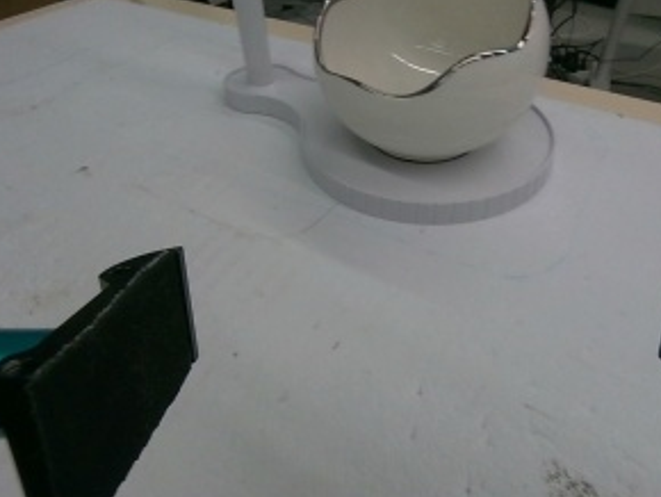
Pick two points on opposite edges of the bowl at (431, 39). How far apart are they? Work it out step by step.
Physical size ≈ 12.5 cm
Edges: (315, 67), (545, 67)
Apparent size = 545 - 315 = 230 px
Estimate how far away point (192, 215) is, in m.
0.29
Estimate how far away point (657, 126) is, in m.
0.36
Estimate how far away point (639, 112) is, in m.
0.38
